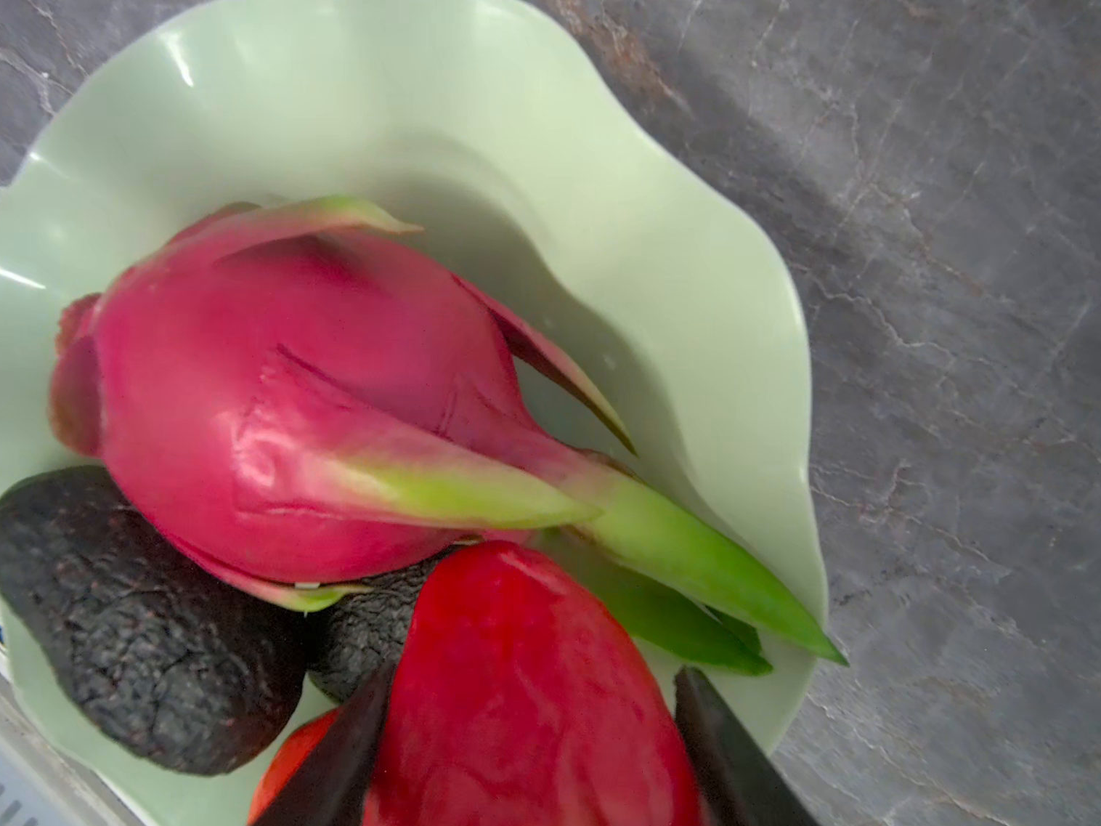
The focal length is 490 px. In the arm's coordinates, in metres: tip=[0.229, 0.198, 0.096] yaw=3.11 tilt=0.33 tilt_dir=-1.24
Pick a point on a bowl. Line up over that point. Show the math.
Bowl: at (356, 99)
Spot straight below the gripper: (526, 699)
Offset right in the picture ≈ -0.043 m
Offset up in the picture ≈ 0.116 m
Picture right, in the arm's axes = (cos(yaw), sin(yaw)) = (cos(3.11), sin(3.11)) = (-1.000, 0.032)
Picture up, in the arm's axes = (-sin(yaw), cos(yaw)) = (-0.032, -1.000)
Move = offset right * picture right + offset up * picture up = -0.043 * (-1.000, 0.032) + 0.116 * (-0.032, -1.000) = (0.039, -0.117) m
Target = tip + move = (0.229, 0.198) + (0.039, -0.117) = (0.268, 0.081) m
Length of the move = sqrt(0.039^2 + (-0.117)^2) = 0.123 m
Already lined up (within 0.02 m)? 0.123 >= 0.02, so no
